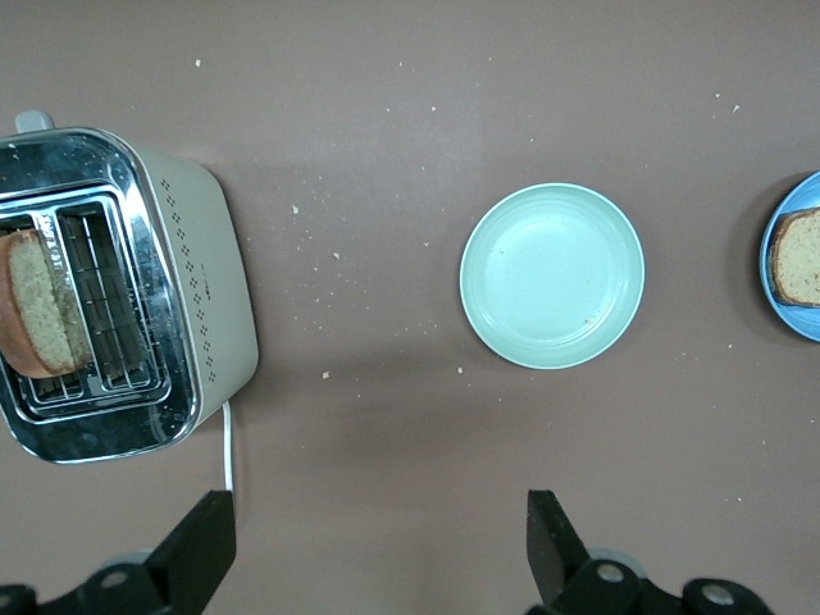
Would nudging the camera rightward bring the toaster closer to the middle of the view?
no
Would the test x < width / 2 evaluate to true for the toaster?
yes
